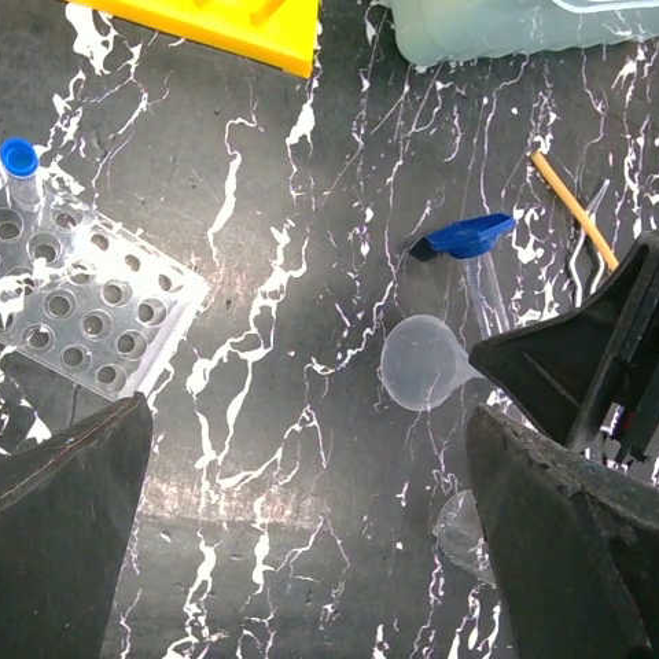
Is the yellow holed tube rack at (261, 28) still farther away than 0.4 meters along the line the tool tip is pointing? True or false? -> False
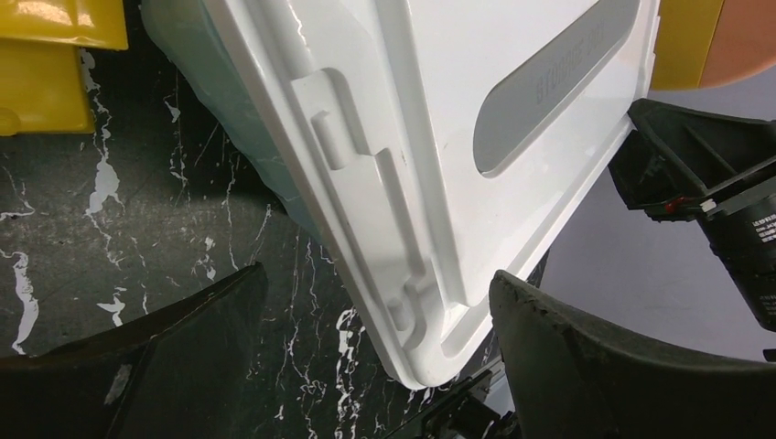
Is the lid at (443, 110) still farther away than 0.01 meters along the line the tool tip is pointing? True or false? -> True
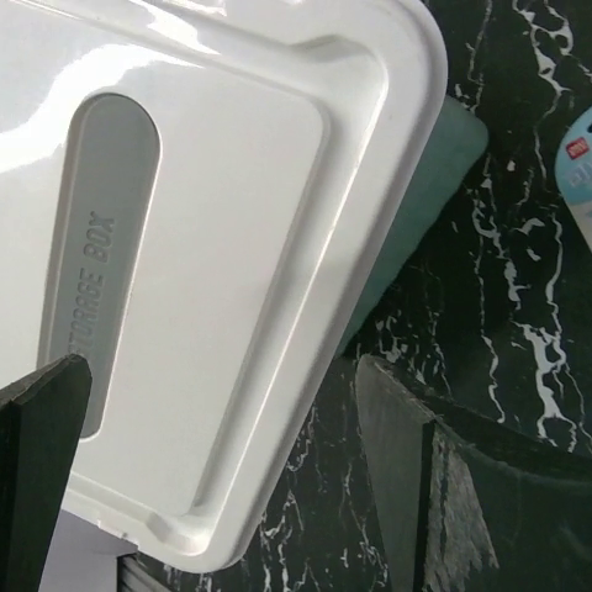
Is the white lid at (241, 111) still farther away than 0.05 meters along the line the tool tip is pointing? True or false? -> True
